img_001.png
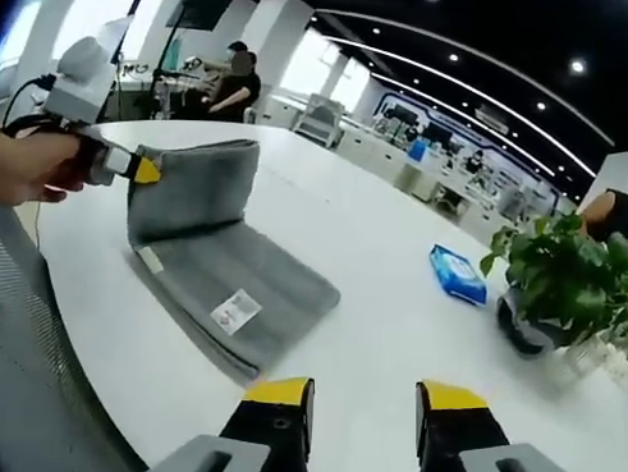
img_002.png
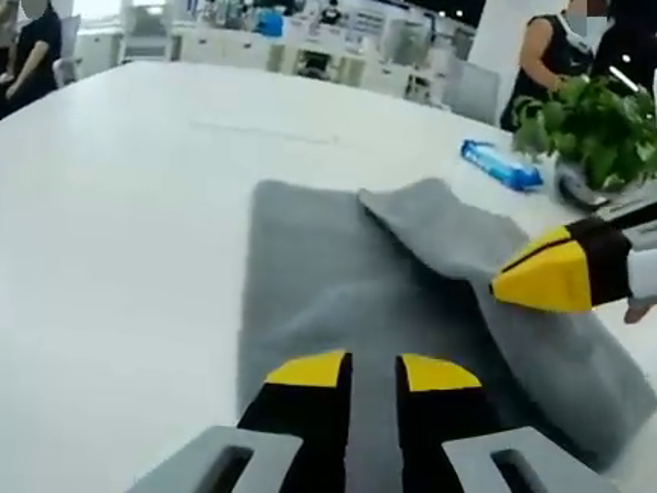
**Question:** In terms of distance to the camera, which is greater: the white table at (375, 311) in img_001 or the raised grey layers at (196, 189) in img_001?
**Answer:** The white table.

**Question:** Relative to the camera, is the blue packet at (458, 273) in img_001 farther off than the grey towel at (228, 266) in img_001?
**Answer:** Yes.

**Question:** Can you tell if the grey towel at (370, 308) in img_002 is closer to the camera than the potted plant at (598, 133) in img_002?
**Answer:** Yes.

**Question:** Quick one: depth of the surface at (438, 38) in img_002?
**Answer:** Approx. 428.7 cm.

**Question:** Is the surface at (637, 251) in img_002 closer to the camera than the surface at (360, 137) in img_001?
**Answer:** Yes.

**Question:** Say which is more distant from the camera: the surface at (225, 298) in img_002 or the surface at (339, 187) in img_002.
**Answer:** The surface at (339, 187) in img_002.

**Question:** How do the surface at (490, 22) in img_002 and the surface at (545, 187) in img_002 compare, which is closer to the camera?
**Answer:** The surface at (545, 187) in img_002.

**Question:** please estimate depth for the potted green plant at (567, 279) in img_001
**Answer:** Approx. 30.8 cm.

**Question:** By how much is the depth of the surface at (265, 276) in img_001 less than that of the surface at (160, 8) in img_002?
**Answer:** 153.1 cm.

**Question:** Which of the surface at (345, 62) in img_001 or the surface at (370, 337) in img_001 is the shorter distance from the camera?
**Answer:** The surface at (370, 337) in img_001.

